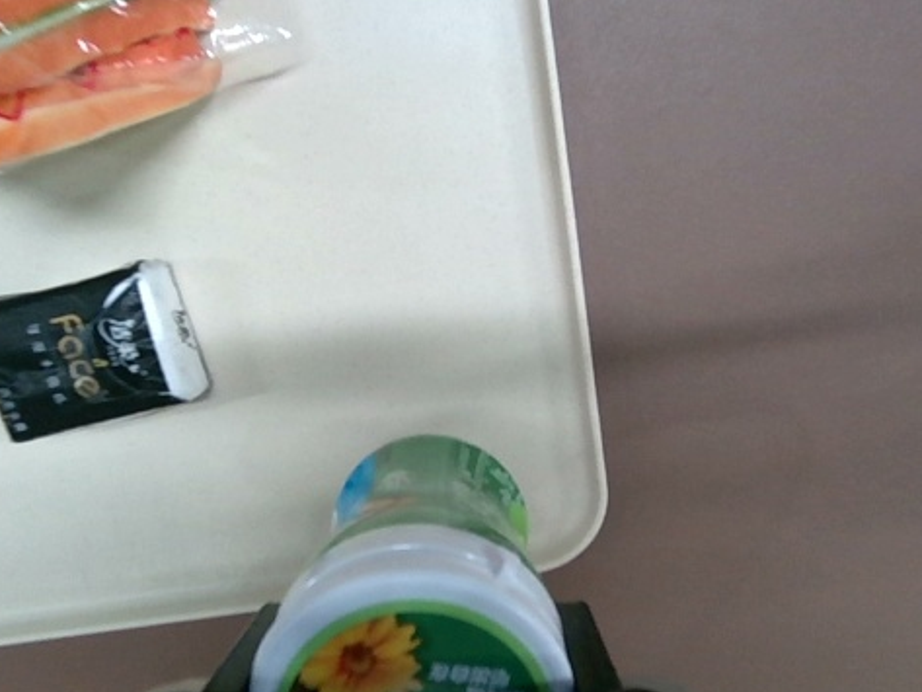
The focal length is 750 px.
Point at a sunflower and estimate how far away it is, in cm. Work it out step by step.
Location: (367, 665)
Endpoints: (315, 691), (412, 651)
Span in the image = sqrt((412 - 315)**2 + (691 - 651)**2) = 105 px
Actual span ~ 1.7 cm
Depth = focal length * actual span / span in the image = 750 * 1.7 / 105 = 12.1 cm
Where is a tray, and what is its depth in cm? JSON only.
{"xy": [359, 215], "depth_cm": 28.9}
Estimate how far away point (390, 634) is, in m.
0.12
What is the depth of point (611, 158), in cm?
28.6
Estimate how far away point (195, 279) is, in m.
0.29
